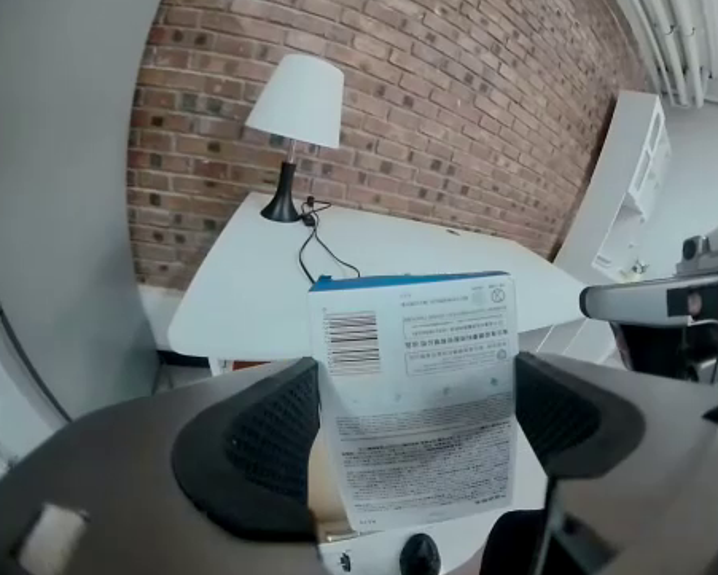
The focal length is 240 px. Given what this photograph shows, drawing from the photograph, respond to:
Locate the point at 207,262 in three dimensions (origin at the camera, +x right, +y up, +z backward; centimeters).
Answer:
(-24.2, 3.2, -37.1)

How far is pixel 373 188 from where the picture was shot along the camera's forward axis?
0.797 m

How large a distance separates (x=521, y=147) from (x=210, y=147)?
122.6cm

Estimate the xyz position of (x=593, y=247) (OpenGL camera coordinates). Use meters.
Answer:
(1.390, 0.181, -1.011)

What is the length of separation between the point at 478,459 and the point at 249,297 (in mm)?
322

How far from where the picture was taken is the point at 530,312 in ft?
1.518

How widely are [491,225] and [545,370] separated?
1177mm

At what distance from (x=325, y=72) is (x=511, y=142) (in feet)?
2.882

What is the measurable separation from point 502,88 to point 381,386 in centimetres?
112.4

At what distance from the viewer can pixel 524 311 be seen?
1.516ft

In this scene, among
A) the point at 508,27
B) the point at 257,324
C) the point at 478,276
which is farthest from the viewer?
the point at 508,27

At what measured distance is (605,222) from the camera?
0.916 m

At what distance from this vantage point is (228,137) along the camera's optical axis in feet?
1.985

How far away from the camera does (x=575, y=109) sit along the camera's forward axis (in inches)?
28.38

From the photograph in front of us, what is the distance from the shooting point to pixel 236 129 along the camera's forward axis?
597 millimetres

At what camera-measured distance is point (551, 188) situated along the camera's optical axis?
99.6 centimetres

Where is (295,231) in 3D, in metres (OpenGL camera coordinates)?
(-0.147, 0.123, -0.545)

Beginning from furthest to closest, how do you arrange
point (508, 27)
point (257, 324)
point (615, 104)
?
point (615, 104) → point (508, 27) → point (257, 324)

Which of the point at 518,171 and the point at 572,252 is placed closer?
the point at 518,171

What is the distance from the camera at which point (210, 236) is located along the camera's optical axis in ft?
2.500

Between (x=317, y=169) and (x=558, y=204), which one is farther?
(x=558, y=204)

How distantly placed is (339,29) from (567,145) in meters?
1.282

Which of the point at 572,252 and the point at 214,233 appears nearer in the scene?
the point at 214,233
